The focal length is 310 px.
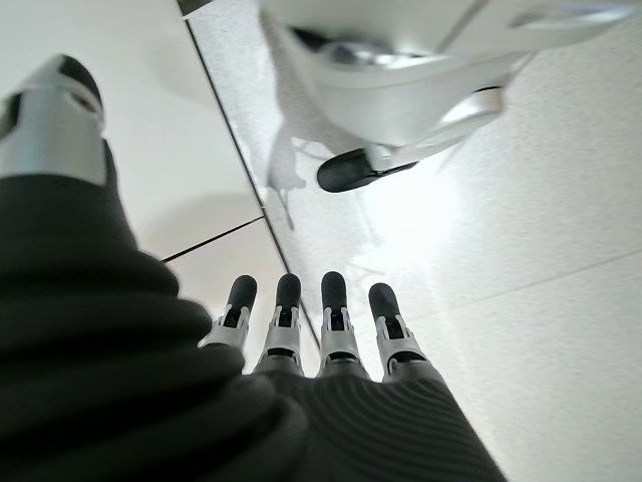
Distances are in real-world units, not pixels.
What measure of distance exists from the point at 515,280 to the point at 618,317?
18.9 centimetres

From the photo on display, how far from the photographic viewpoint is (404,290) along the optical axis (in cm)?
59.9

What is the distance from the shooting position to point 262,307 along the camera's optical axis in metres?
0.422

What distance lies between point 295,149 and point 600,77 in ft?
1.677

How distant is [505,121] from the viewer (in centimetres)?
55.5

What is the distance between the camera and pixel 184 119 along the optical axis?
38.2cm

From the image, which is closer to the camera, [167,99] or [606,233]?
[167,99]

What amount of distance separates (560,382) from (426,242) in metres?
0.366

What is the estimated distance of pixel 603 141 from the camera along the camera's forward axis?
542 mm

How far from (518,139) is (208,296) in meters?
0.569

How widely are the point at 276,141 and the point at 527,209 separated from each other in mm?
460

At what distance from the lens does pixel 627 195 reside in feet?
1.801

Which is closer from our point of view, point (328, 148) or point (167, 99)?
point (167, 99)

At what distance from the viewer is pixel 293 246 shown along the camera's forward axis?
1.930 feet

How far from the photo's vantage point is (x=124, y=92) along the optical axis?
0.286 metres

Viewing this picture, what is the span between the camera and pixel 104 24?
0.292 metres

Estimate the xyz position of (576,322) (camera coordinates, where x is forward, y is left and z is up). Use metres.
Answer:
(0.589, -0.502, -0.182)

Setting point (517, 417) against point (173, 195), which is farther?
point (517, 417)

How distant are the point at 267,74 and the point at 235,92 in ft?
0.212

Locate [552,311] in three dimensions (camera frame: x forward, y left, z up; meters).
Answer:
(0.590, -0.459, -0.163)

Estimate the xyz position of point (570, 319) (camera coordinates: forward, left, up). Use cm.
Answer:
(59.0, -49.1, -17.7)
